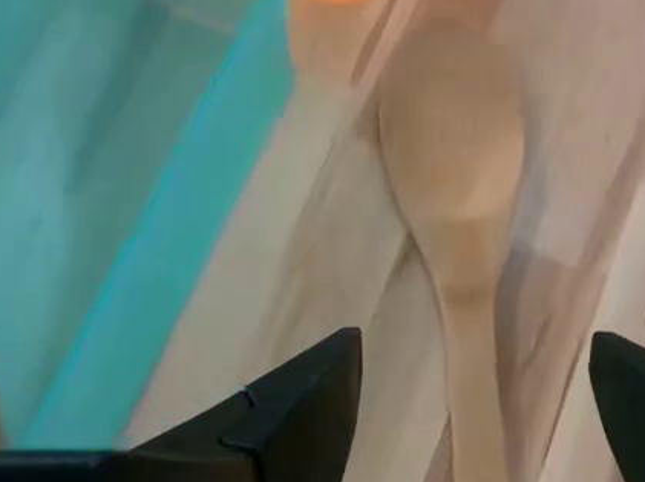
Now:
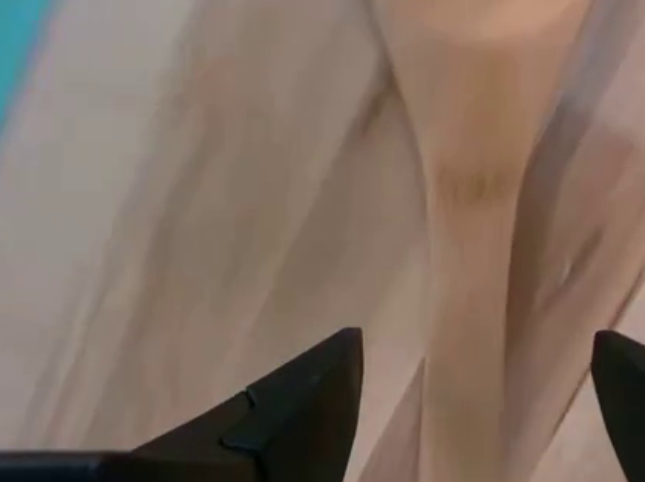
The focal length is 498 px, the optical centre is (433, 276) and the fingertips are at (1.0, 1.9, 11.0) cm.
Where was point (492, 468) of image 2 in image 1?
out of view
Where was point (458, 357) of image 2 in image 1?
[471, 410]
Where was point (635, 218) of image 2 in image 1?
[568, 309]
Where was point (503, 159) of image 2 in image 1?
[482, 279]
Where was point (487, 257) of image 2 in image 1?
[481, 341]
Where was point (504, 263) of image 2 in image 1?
[491, 343]
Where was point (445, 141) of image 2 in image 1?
[447, 270]
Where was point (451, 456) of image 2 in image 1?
out of view
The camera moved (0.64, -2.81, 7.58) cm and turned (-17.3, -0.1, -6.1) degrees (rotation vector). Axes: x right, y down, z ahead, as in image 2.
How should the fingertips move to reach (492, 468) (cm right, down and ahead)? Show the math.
Match in image 1: out of view, so can't triangulate
Estimated depth ≈ 13.3 cm
Right of the camera = (x − centre x) × depth ÷ focal length = (492 − 433) × 13.3 ÷ 498 = 1.6 cm
Down from the camera = (y − centre y) × depth ÷ focal length = (468 − 276) × 13.3 ÷ 498 = 5.1 cm
From the fingertips = (right, down, depth) − fingertips = (1.6, 5.1, 13.3) − (1.0, 1.9, 11.0) = (0.6, 3.2, 2.3) cm
Between the fingers? no
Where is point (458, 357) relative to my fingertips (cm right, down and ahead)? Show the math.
Match in image 1: (471, 410)
Lens distortion: small
With the camera's turn undone = (471, 410) rotated by (17.3, 0.1, 6.1) degrees = (464, 260)
Shift in y = 260 − 357 = -97 px
Pixels from centre = 260 − 276 = -16 px
Depth = (focal length × move down − pixels from centre × move ahead) ÷ shift = (498 × (-2.81) − (-16) × 7.58) ÷ (-97) = (-1399.38 − (-121.28)) ÷ (-97) = -1278.1 ÷ (-97) = 13.2 cm
Right of the camera = (x − centre x) × depth ÷ focal length = (458 − 433) × 13.2 ÷ 498 = 0.7 cm
Down from the camera = (y − centre y) × depth ÷ focal length = (357 − 276) × 13.2 ÷ 498 = 2.1 cm
From the fingertips = (right, down, depth) − fingertips = (0.7, 2.1, 13.2) − (1.0, 1.9, 11.0) = (-0.3, 0.2, 2.2) cm
Between the fingers? no
